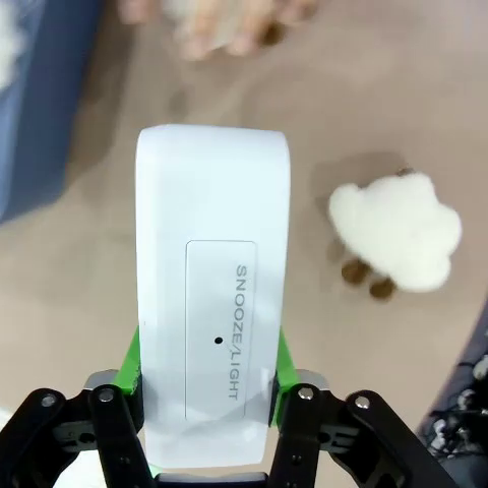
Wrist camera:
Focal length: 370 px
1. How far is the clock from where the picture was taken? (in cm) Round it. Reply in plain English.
It's about 11 centimetres away.
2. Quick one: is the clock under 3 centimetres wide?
no
